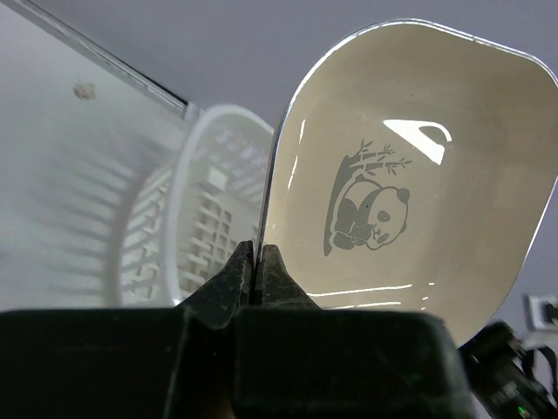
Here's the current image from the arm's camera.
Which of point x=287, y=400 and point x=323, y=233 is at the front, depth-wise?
point x=287, y=400
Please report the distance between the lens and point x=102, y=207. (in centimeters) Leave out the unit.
42.1
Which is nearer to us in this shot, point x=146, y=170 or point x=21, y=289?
point x=21, y=289
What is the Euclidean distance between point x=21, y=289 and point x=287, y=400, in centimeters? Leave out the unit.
40.2
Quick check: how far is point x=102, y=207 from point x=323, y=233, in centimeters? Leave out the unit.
33.8
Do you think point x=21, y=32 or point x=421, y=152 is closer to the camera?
point x=421, y=152
